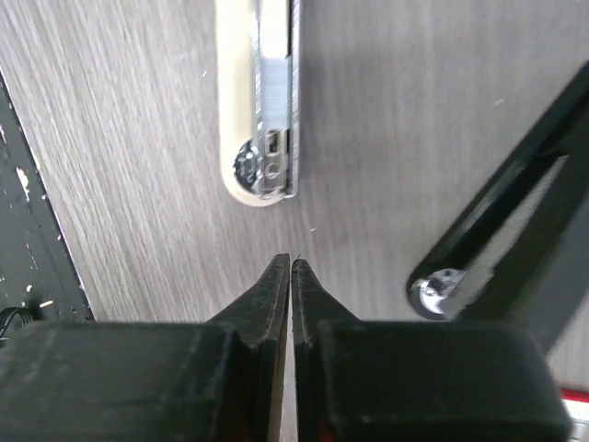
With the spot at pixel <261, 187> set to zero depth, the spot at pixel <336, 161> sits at 2.7 centimetres.
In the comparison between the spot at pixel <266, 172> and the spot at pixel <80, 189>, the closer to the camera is the spot at pixel <266, 172>.
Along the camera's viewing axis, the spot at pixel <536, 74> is 17.1 centimetres out.
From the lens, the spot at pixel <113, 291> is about 20.4 centimetres away.
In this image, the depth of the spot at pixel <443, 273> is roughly 19.7 centimetres.
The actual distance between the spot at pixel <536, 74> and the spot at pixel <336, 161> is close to 10.3 centimetres.
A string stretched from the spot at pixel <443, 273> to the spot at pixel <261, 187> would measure 11.2 centimetres.
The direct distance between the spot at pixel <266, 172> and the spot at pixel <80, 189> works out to 10.4 centimetres.
